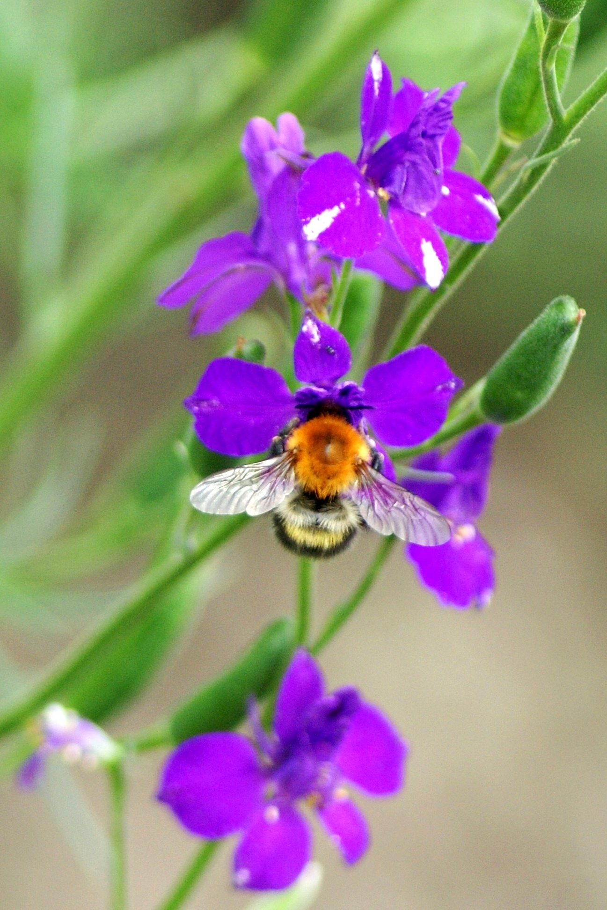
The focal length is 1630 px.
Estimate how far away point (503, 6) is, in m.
0.217
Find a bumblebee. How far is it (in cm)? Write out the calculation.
Pixel: (321, 491)
Opposite edges: (205, 479), (447, 522)
Span in pixels = sqrt((447 - 205)**2 + (522 - 479)**2) = 246 px
Real span ~ 2.2 cm
Depth = focal length * real span / span in pixels = 1630 * 2.2 / 246 = 14.6 cm
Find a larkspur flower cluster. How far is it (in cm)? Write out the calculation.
Pixel: (329, 448)
Opposite edges: (278, 887), (374, 59)
Span in pixels = sqrt((374 - 278)**2 + (887 - 59)**2) = 834 px
Real span ~ 7.6 cm
Depth = focal length * real span / span in pixels = 1630 * 7.6 / 834 = 14.9 cm
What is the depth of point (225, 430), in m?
0.143
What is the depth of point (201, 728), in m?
0.160
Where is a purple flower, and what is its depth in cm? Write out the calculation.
Pixel: (320, 365)
Opposite edges: (186, 403), (459, 384)
Span in pixels = sqrt((459 - 186)**2 + (403 - 384)**2) = 274 px
Real span ~ 2.4 cm
Depth = focal length * real span / span in pixels = 1630 * 2.4 / 274 = 14.3 cm
